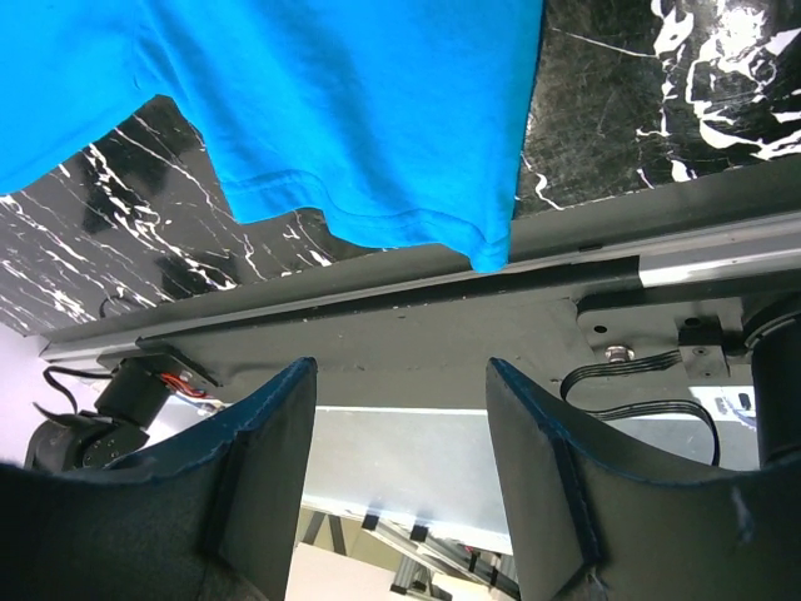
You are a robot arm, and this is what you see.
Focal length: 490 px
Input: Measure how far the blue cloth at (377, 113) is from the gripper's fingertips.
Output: Distance is 10.3 cm.
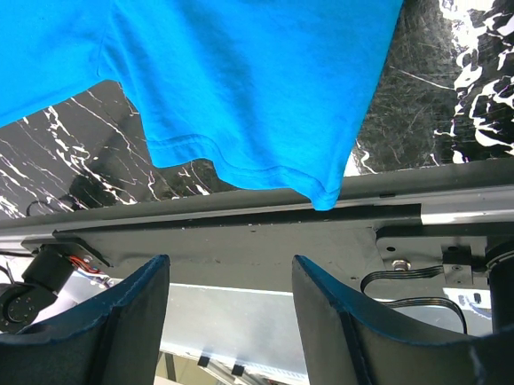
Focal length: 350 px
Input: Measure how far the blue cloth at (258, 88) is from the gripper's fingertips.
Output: Distance is 10.4 cm.
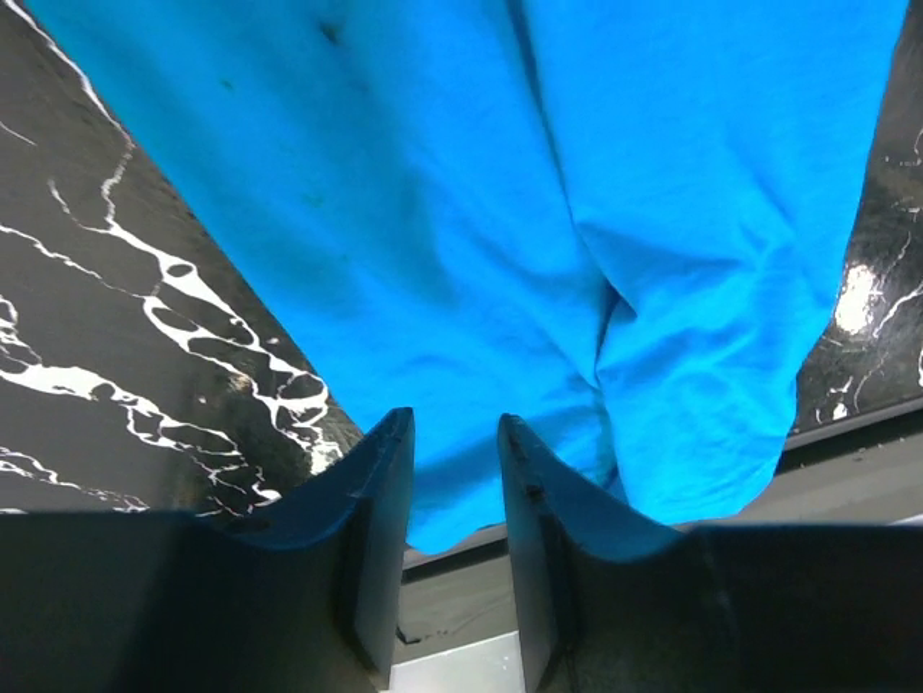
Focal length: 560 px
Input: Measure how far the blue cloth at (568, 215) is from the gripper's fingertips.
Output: Distance is 7.1 cm.
